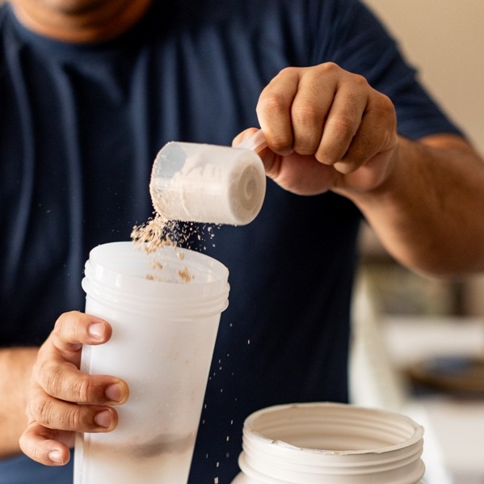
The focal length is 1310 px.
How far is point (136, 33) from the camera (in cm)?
102.2
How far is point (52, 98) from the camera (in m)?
1.015
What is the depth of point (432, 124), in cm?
106.5
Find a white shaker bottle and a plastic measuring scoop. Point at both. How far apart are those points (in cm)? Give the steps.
White shaker bottle: at (159, 390), depth ≈ 79.3 cm
Plastic measuring scoop: at (209, 181), depth ≈ 74.4 cm
Offset across the image ≈ 12.2 cm
Depth offset = 79.3 - 74.4 = 4.9 cm
Total distance = √(offset across the image² + depth offset²) = √(12.2² + 4.9²) = 13.1 cm
